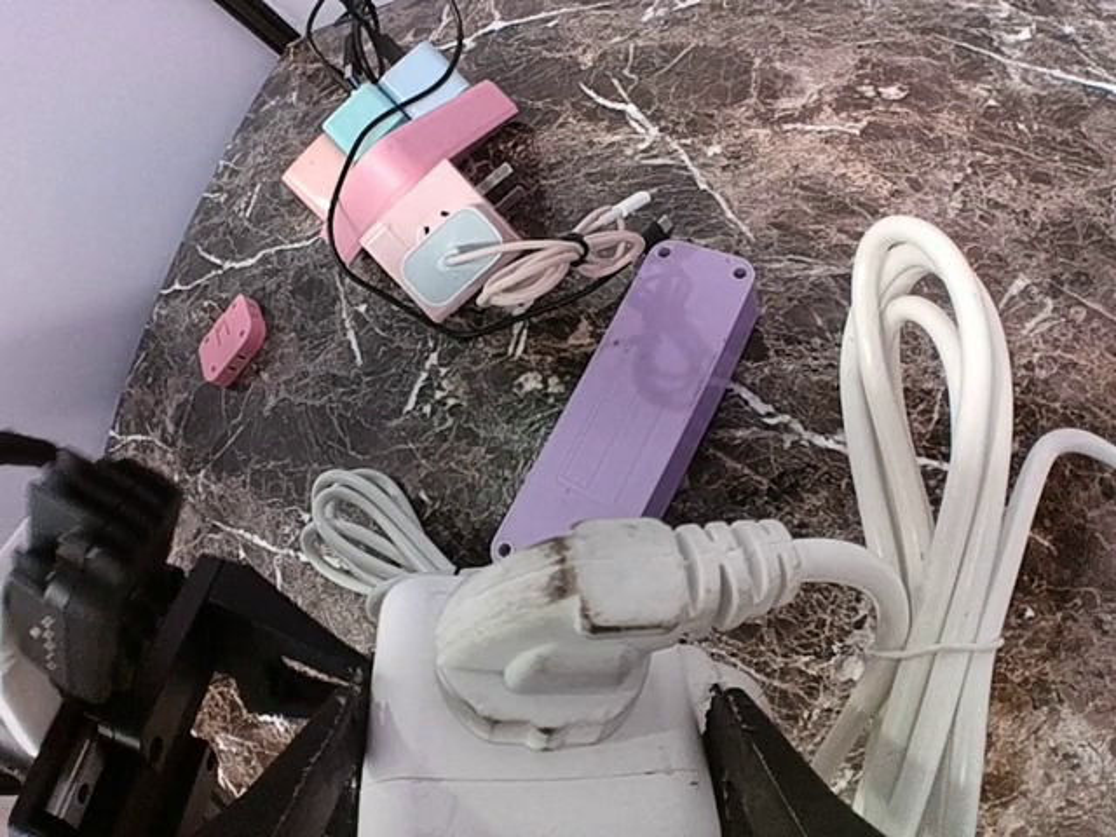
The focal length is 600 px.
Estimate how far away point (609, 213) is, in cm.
22.6
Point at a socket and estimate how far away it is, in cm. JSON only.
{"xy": [576, 785], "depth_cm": 7.7}
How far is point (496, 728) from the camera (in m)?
0.081
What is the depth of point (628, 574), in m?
0.074
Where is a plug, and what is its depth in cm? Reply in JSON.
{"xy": [558, 619], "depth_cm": 7.3}
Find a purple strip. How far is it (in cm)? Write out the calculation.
Location: (637, 393)
Endpoints: (578, 385), (696, 449)
Apparent size = √((696 − 578)² + (449 − 385)²) = 134 px
Real size ≈ 5.4 cm
Distance = focal length × real size / apparent size = 600 × 5.4 / 134 = 24.2 cm
